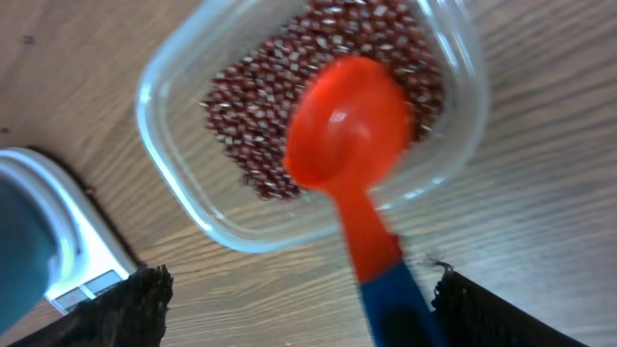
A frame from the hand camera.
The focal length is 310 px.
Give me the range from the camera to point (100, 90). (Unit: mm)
265mm
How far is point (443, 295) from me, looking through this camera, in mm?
94mm
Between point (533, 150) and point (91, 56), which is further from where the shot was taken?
Point (91, 56)
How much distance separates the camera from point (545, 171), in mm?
176mm
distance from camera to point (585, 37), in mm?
151mm
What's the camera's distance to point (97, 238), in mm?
300mm
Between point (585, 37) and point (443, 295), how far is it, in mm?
151mm
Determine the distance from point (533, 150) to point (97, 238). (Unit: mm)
361mm
